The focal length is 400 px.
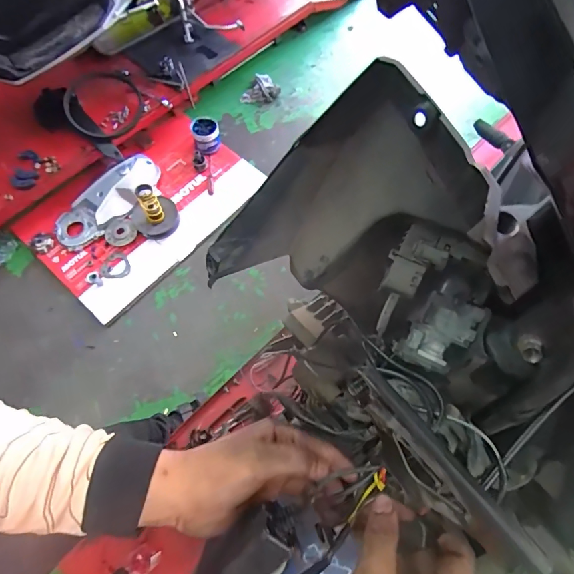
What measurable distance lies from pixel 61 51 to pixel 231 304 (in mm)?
964

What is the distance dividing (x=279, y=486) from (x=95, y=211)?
1355 millimetres

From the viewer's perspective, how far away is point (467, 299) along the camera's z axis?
30.8cm

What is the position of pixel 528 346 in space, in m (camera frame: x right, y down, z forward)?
(0.171, 0.042, 0.284)

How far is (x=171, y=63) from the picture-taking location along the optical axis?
1.503m

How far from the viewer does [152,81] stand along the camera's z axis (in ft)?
4.957

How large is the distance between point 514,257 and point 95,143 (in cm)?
149.6

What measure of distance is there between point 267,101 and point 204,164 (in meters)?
0.454

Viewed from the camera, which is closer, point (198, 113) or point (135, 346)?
point (135, 346)

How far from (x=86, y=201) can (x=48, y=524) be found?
4.395 feet

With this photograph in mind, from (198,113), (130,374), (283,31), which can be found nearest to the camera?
(130,374)

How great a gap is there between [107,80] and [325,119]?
1.544 meters

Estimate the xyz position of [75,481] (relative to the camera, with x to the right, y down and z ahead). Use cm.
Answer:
(-15.0, 13.7, 28.2)

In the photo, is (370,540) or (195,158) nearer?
(370,540)

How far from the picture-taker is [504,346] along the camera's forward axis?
30.0 cm

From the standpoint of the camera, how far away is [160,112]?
1.511 m

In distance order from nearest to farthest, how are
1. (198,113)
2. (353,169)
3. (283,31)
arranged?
(353,169) < (198,113) < (283,31)

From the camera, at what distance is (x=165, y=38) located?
1.624 meters

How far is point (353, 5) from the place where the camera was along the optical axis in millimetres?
1910

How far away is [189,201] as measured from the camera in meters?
1.507

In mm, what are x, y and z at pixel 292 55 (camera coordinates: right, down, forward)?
(23, -1068, 1838)

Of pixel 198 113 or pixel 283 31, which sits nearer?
pixel 198 113

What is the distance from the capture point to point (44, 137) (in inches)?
53.24
